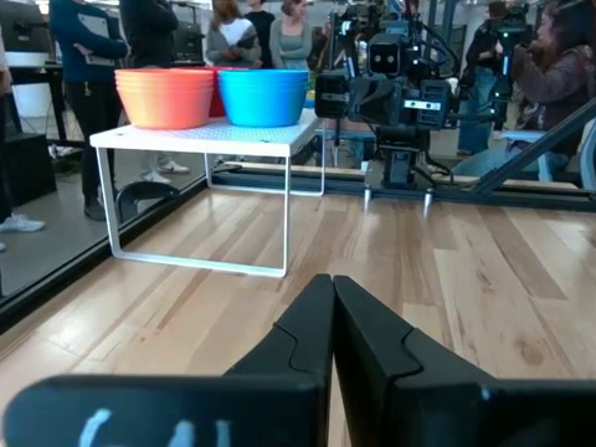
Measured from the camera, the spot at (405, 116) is 55.1 cm away.
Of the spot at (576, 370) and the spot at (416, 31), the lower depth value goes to the spot at (576, 370).
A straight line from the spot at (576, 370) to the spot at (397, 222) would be 33.9 cm long.
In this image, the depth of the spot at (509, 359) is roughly 35.3 cm.
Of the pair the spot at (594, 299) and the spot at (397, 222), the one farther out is the spot at (397, 222).
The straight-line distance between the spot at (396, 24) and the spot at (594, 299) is 44.3 cm.
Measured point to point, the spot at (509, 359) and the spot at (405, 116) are 33.6 cm apart.
